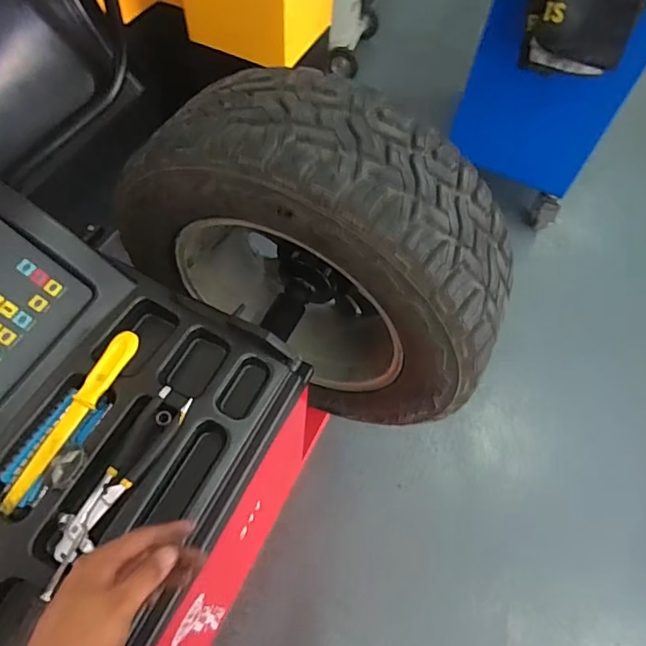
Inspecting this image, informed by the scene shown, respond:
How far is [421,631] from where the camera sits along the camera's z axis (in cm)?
126.6

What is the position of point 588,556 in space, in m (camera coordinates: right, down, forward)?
(0.764, 0.673, 1.441)

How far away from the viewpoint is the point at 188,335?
0.745 metres

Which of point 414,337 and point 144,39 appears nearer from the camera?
point 414,337

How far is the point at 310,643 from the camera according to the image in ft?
4.105

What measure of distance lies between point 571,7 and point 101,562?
4.753 feet

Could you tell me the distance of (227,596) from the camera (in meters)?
1.269

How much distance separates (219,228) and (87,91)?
1.784ft

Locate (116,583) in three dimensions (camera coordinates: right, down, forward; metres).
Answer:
(-0.158, 0.200, 0.383)

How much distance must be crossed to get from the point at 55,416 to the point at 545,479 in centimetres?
139.9

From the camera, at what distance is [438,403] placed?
2.967 ft

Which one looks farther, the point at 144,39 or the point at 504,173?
the point at 504,173

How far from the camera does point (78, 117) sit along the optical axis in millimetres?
1235

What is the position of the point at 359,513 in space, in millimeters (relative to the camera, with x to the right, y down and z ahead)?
(98, 515, 1354)

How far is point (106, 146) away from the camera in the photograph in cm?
126.4

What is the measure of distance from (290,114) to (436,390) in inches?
19.97

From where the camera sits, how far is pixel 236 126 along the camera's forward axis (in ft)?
2.232

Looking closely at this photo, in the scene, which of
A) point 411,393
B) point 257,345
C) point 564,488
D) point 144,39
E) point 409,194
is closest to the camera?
point 409,194

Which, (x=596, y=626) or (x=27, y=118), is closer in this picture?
(x=27, y=118)

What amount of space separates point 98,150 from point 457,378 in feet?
3.385

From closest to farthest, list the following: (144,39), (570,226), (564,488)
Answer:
(144,39), (564,488), (570,226)

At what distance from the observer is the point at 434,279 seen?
2.257 feet

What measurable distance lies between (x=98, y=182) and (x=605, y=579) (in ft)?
5.733
